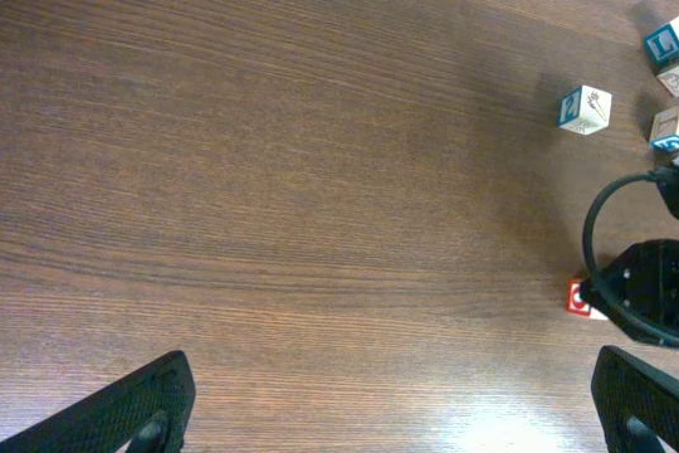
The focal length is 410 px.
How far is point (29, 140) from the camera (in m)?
0.267
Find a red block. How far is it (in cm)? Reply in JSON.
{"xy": [579, 298], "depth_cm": 35.4}
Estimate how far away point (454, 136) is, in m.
0.347
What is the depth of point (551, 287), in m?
0.360
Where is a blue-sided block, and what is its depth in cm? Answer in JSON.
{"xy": [585, 110], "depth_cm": 34.7}
